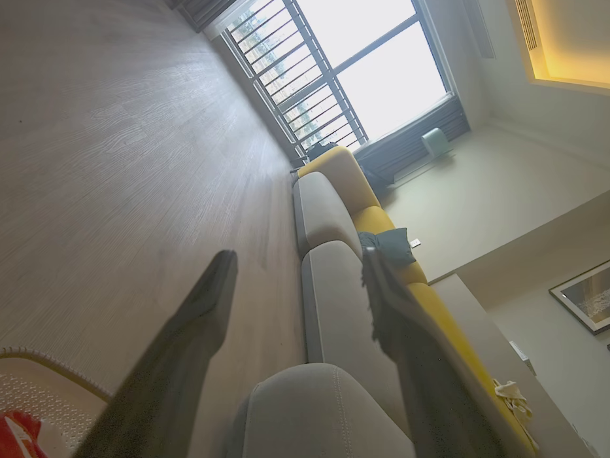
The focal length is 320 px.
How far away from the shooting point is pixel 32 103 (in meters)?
0.78

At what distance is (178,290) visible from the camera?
3.020 ft

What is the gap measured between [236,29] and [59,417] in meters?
3.67

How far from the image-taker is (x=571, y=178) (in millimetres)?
2369

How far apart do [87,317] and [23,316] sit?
4.57 inches

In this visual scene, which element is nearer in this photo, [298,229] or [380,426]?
[380,426]

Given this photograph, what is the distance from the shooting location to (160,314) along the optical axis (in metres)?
0.81

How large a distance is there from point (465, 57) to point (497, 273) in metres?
2.29

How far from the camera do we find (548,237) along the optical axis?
2.27m

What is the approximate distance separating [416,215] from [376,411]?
2553mm

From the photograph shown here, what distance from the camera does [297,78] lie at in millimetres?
3512

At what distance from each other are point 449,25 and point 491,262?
240.6cm

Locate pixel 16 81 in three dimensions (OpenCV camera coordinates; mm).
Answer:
(-725, -370, 769)

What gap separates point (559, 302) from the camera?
6.677ft

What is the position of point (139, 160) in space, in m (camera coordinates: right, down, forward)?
(-0.558, -0.230, 1.076)

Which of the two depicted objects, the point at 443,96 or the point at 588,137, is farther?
the point at 443,96

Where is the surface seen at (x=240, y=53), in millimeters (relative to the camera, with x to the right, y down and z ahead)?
(-673, -1829, 3295)

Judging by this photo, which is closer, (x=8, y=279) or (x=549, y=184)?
(x=8, y=279)

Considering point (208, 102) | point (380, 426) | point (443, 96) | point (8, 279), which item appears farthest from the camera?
point (443, 96)

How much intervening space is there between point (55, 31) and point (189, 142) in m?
0.62

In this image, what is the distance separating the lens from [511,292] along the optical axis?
2257 mm

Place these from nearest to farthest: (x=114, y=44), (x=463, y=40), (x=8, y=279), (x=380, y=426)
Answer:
(x=8, y=279) → (x=380, y=426) → (x=114, y=44) → (x=463, y=40)

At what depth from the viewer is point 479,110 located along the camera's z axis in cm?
350.0
